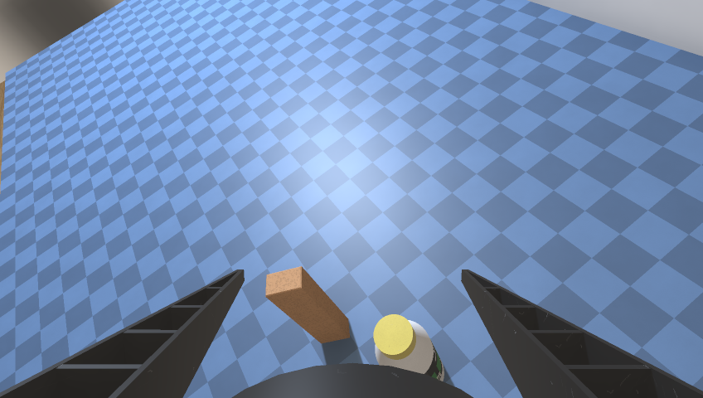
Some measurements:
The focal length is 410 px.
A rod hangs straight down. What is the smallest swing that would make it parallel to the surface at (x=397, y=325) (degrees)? 90 degrees.
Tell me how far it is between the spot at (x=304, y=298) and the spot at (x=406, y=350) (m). 0.098 m.
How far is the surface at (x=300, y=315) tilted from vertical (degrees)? 0 degrees.
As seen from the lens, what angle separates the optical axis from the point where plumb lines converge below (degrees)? 41 degrees.
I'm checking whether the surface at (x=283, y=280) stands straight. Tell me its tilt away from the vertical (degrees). 90 degrees.
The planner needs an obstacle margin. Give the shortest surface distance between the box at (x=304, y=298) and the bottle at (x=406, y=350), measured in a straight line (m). 0.056 m.
